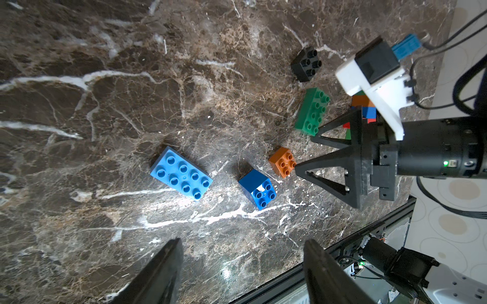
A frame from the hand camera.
which direction should the robot hand go, and how much, to face the green oblong brick at pixel (312,111) straight on
=> Move 11.0 centimetres right and 2.1 centimetres up to align with the green oblong brick at pixel (312,111).
Please find the distance between the black brick at pixel (305,64) and the gripper's fingertips.
=> 23.3 centimetres.
How far ahead of the fingertips, along the approach axis, is the green oblong brick at pixel (312,111)?
=> Estimated 20.1 centimetres.
